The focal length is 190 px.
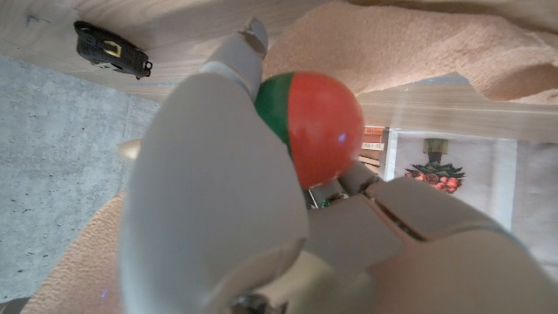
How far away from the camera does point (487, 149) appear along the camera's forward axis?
0.370 meters

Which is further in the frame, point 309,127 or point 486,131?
point 486,131

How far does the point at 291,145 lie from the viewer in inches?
3.44

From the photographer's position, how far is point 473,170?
378 millimetres

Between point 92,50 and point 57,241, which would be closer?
point 92,50

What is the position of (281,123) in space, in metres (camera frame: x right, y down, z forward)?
(0.003, -0.016, 0.087)

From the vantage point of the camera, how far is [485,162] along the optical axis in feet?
1.217

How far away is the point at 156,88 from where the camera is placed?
54.4cm

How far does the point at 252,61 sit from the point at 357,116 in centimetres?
5.7

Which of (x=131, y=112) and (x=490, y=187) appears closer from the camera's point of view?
(x=490, y=187)

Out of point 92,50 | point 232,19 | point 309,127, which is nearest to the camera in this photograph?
point 309,127

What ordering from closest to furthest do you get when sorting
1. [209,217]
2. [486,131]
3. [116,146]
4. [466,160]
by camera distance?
[209,217]
[486,131]
[466,160]
[116,146]

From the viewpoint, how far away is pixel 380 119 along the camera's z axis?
1.333 feet

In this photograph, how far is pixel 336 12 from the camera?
0.139 m

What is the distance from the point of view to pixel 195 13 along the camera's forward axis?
175 millimetres

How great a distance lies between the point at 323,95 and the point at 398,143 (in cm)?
44.0

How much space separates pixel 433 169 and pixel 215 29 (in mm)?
470

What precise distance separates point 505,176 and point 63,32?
2.478ft

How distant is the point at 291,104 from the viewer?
3.49 inches

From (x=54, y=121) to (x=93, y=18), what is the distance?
61.5 cm

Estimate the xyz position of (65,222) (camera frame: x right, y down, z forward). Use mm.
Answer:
(-717, 192, 665)

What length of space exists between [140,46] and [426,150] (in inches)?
21.67

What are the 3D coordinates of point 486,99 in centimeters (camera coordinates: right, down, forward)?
(24.8, -6.7, 22.8)
